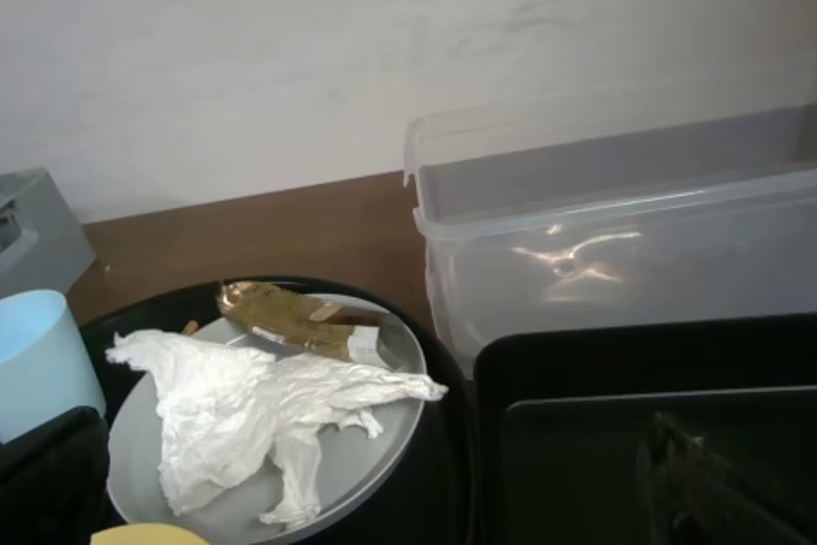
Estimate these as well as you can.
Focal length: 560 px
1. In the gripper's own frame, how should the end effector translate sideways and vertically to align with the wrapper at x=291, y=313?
5.3 centimeters left, 12.7 centimeters down
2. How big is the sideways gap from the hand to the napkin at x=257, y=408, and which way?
6.8 centimeters left
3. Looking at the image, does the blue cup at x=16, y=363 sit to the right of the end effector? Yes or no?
No
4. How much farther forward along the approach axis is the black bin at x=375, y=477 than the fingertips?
Roughly 12.7 centimeters
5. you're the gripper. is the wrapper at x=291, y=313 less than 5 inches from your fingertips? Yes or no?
No
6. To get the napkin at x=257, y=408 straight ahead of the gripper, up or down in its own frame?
Down
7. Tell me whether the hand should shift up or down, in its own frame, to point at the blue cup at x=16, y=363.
Down
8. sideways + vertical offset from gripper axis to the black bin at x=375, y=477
0.2 centimeters right, 15.1 centimeters down
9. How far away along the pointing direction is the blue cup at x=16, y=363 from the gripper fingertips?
Roughly 16.7 centimeters
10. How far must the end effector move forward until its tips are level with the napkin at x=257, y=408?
Roughly 18.5 centimeters
